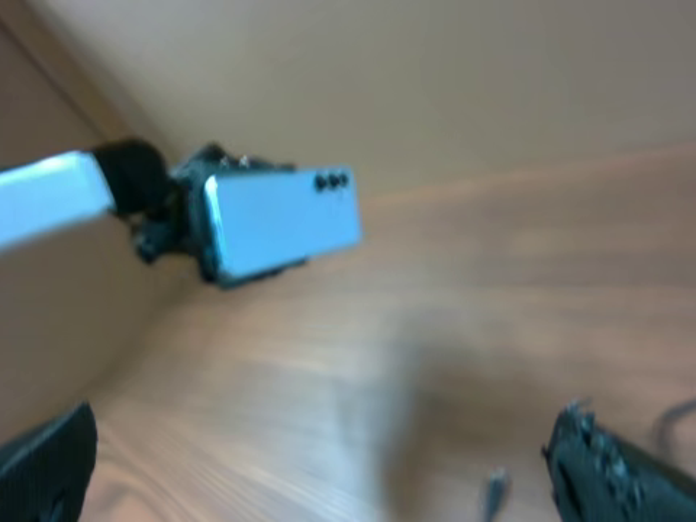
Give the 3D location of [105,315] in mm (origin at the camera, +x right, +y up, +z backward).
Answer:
(-522, -117, -982)

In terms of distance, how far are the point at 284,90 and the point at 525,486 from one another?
68.5 centimetres

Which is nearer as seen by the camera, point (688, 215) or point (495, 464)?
point (495, 464)

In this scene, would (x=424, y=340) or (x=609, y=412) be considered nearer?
(x=609, y=412)

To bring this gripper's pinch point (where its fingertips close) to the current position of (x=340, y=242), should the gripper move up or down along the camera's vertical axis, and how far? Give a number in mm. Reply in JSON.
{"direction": "up", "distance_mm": 50}

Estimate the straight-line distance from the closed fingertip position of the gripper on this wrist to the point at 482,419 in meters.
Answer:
0.398

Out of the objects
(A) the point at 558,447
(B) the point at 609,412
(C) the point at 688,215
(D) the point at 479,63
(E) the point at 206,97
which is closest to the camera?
(A) the point at 558,447

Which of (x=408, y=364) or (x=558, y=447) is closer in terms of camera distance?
(x=558, y=447)

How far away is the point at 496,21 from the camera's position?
1.903 ft

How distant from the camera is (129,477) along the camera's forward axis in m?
0.655

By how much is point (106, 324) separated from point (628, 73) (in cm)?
101.0

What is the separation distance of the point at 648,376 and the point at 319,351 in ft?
1.246

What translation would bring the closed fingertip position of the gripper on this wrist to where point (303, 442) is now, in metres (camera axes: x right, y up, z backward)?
(-0.046, -0.175, -0.446)

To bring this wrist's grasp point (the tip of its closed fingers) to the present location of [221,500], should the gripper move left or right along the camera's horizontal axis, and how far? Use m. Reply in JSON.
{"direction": "left", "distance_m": 0.143}

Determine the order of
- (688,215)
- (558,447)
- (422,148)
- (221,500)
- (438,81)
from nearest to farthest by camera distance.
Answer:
(558,447)
(688,215)
(221,500)
(438,81)
(422,148)

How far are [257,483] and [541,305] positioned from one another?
37.4 cm

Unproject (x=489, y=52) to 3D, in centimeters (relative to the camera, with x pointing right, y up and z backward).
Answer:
(18.1, 26.8, -61.2)

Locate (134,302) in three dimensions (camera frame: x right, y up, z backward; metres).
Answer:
(-0.481, -0.093, -1.031)

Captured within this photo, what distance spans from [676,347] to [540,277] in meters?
0.156

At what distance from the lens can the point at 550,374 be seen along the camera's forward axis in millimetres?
451

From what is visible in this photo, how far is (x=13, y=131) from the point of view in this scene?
0.907 meters

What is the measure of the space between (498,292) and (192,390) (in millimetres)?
488

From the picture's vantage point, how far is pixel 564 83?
0.601 m

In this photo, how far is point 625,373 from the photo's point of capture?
41.6cm

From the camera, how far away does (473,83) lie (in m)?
0.652

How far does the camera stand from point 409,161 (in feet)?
2.638

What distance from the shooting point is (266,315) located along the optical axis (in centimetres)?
78.8
